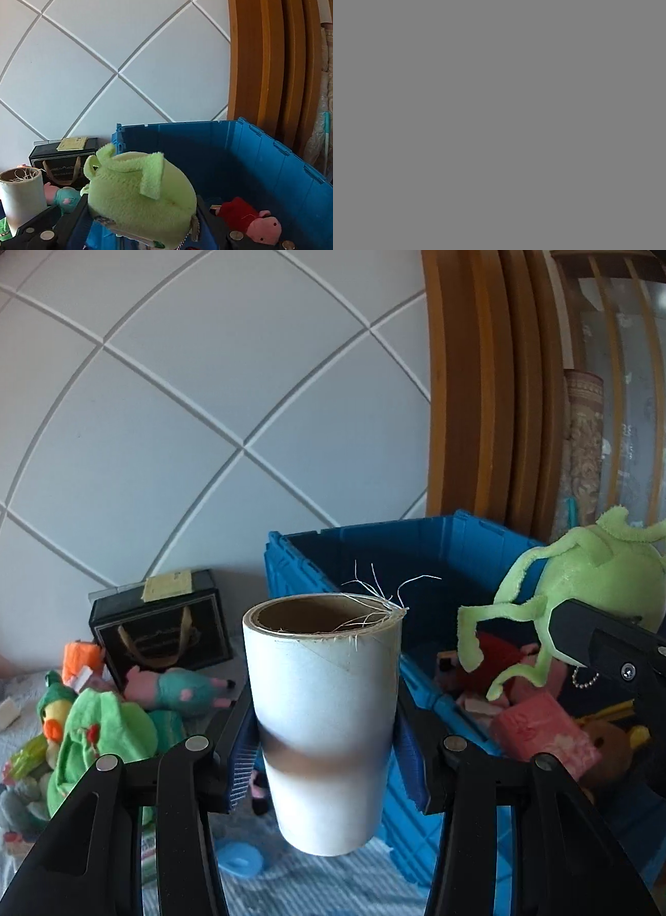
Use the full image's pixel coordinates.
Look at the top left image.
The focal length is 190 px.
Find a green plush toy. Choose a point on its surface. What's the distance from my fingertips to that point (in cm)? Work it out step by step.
Where the fingertips would meet: pixel (139, 202), depth ≈ 12.9 cm
Green plush toy: pixel (140, 201), depth ≈ 9.4 cm
Forward = object depth − fingertip depth = 9.4 − 12.9 = -3.5 cm
Right of the fingertips ≈ 0.0 cm
Down from the fingertips ≈ -1.0 cm
Distance = √(forward² + right² + down²) = √((-3.5)² + 0.0² + (-1.0)²) = 3.6 cm
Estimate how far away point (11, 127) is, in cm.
74.6
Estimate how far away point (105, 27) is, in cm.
58.6
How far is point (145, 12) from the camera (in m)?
0.56
